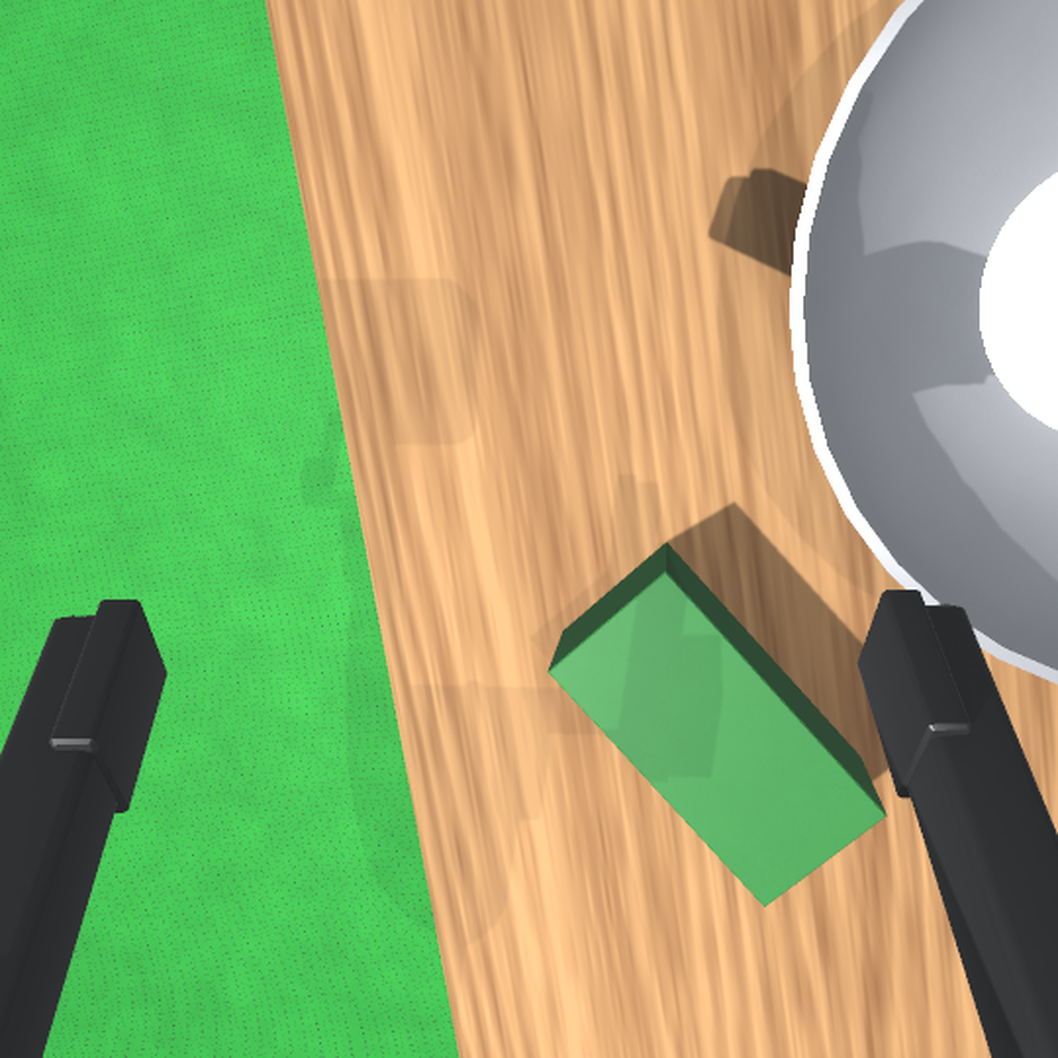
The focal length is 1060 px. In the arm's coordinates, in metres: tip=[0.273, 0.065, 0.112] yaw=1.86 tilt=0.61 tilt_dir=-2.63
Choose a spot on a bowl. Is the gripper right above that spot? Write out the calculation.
Bowl: pixel (1047, 332)
Going straight down, the gripper lands at: (602, 468)
Error right in the picture ≈ 0.122 m
Error up in the picture ≈ 0.040 m
Picture right, in the arm's axes = (cos(yaw), sin(yaw)) = (cos(1.86), sin(1.86)) = (-0.285, 0.958)
Picture up, in the arm's axes = (-sin(yaw), cos(yaw)) = (-0.958, -0.285)
Move = error right · picture right + error up · picture up = 0.122 · (-0.285, 0.958) + 0.040 · (-0.958, -0.285) = (-0.073, 0.105) m
Goal = tip + move = (0.273, 0.065) + (-0.073, 0.105) = (0.200, 0.170) m
Length of the move = √((-0.073)² + 0.105²) = 0.128 m
Lined up (within 0.02 m)? 0.128 ≥ 0.02, so no
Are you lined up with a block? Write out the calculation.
Block: pixel (716, 725)
Going straight down, the gripper lands at: (602, 468)
Error right in the picture ≈ 0.034 m
Error up in the picture ≈ -0.063 m
Picture right, in the arm's axes = (cos(yaw), sin(yaw)) = (cos(1.86), sin(1.86)) = (-0.285, 0.958)
Picture up, in the arm's axes = (-sin(yaw), cos(yaw)) = (-0.958, -0.285)
Move = error right · picture right + error up · picture up = 0.034 · (-0.285, 0.958) + (-0.063) · (-0.958, -0.285) = (0.051, 0.051) m
Goal = tip + move = (0.273, 0.065) + (0.051, 0.051) = (0.324, 0.116) m
Length of the move = √(0.051² + 0.051²) = 0.072 m
Lined up (within 0.02 m)? 0.072 ≥ 0.02, so no
